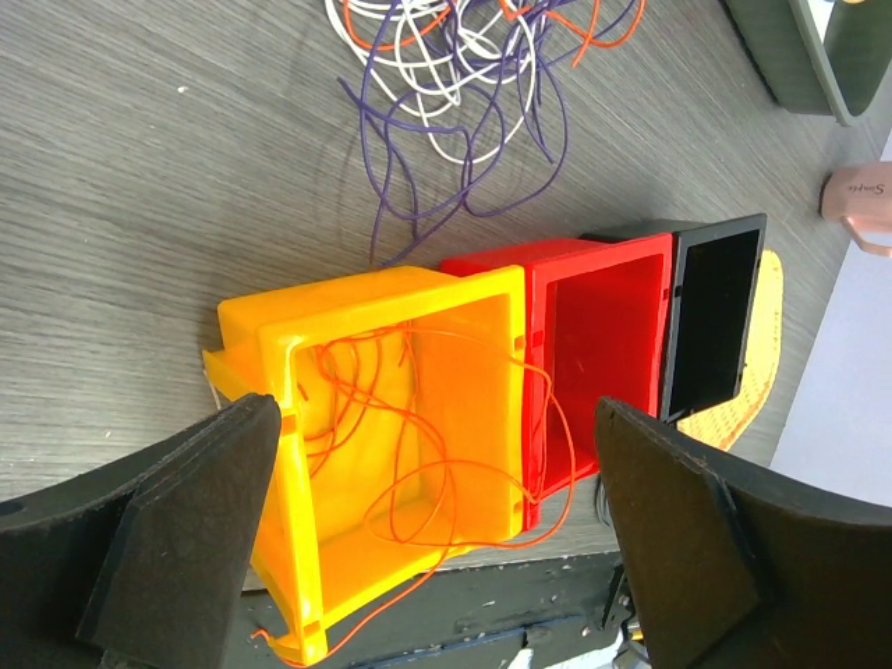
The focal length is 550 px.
**Question:** Taking x to grow rightward, would the offset dx = x_object - x_centre for the black bin at pixel (717, 254) be negative or positive?
**Answer:** positive

**Question:** If the camera turned toward the red bin at pixel (595, 296) and badly overshot, from which edge of the view would the red bin at pixel (595, 296) leave, left or right?
**Answer:** left

